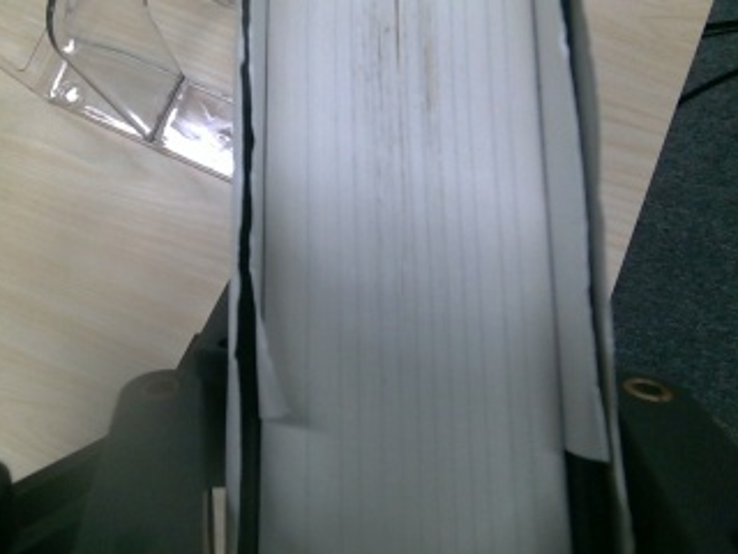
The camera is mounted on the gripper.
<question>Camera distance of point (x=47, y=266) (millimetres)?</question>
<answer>288 millimetres</answer>
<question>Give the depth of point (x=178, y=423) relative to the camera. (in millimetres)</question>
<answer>64 millimetres</answer>
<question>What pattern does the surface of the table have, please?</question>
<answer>A light wood grain.</answer>
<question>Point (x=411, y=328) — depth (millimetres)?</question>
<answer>70 millimetres</answer>
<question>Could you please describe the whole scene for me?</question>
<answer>A thick, pale object that looks like a book seen from its page edges fills the middle of the view, with dark gripper parts on either side at the bottom. It is above a light wood-grain table, with a clear plastic item at the upper left. Dark carpet and some black cable are visible on the right.</answer>
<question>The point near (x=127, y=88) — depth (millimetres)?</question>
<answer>294 millimetres</answer>
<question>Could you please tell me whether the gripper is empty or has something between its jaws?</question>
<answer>It has something between its jaws.</answer>
